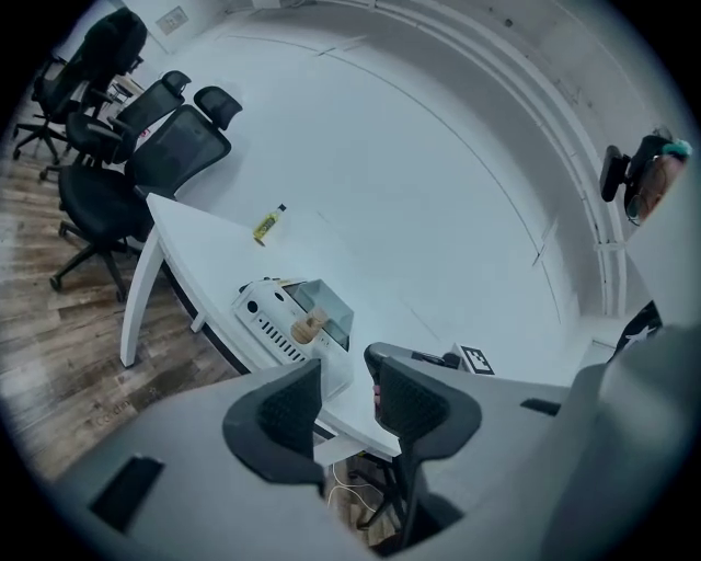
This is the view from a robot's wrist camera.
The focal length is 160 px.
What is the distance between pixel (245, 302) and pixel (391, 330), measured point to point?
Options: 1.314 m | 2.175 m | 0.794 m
0.794 m
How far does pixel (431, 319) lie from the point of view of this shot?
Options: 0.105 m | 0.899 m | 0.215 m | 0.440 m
0.899 m
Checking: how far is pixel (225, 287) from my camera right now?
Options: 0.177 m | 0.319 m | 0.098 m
0.319 m
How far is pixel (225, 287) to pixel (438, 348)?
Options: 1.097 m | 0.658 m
1.097 m
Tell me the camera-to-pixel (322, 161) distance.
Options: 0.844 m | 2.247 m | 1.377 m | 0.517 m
0.844 m
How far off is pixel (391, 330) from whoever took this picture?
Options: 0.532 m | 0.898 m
0.898 m
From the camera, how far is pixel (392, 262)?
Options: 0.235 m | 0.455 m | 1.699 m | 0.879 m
0.879 m
